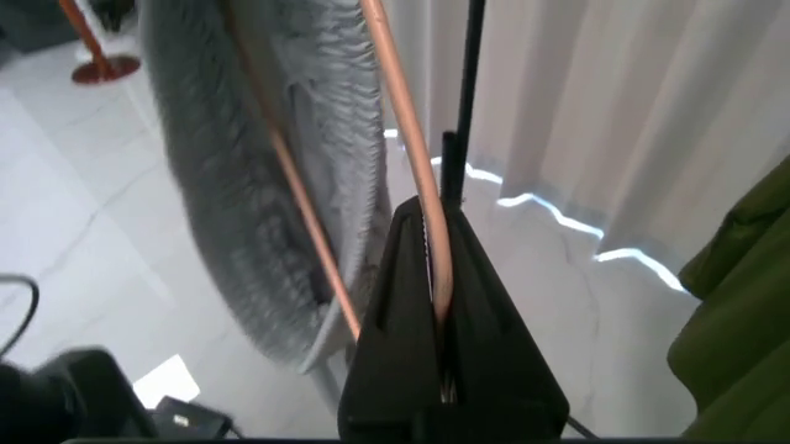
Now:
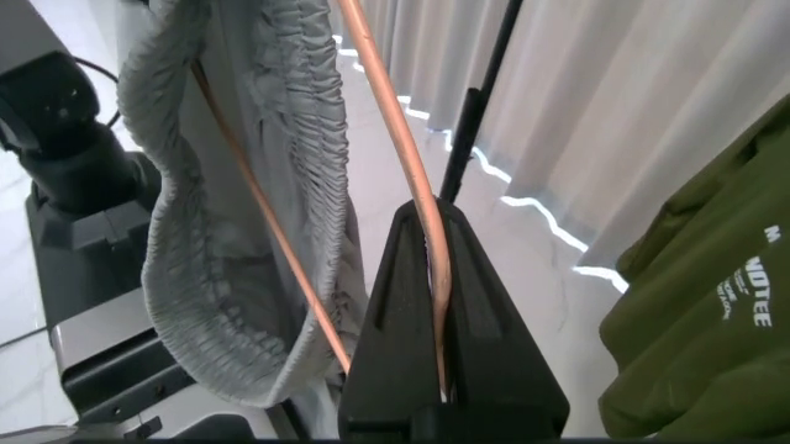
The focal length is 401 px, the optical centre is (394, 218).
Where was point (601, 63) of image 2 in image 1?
[569, 43]
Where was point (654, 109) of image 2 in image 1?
[639, 79]
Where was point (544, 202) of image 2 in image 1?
[543, 195]
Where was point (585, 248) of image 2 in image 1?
[600, 233]
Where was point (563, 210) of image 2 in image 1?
[565, 199]
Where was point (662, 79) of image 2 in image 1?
[639, 47]
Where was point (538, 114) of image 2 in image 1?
[514, 108]
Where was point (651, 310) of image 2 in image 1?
[721, 338]
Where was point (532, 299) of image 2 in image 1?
[561, 305]
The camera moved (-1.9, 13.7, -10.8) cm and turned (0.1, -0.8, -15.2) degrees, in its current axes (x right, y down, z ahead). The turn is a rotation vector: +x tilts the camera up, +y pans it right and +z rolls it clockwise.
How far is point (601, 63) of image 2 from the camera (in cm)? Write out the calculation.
Match in image 1: (569, 43)
Lens distortion: small
Corrected for the turn = (569, 43) rotated by (-0.1, 0.8, 15.2) degrees = (616, 96)
Disparity in y = 96 - 63 = 33 px
Pixels from centre = 96 - 218 = -122 px
Depth = (focal length × move down - pixels from centre × move ahead) / disparity = (401 × 13.7 - (-122) × (-10.8)) / 33 = (5493.7 - 1317.6) / 33 = 4176.1 / 33 = 126.5 cm
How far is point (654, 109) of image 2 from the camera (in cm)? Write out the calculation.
Match in image 1: (639, 79)
Lens distortion: small
Corrected for the turn = (639, 79) rotated by (-0.1, 0.8, 15.2) degrees = (675, 149)
Disparity in y = 149 - 109 = 40 px
Pixels from centre = 149 - 218 = -69 px
Depth = (focal length × move down - pixels from centre × move ahead) / disparity = (401 × 13.7 - (-69) × (-10.8)) / 40 = (5493.7 - 745.2) / 40 = 4748.5 / 40 = 118.7 cm
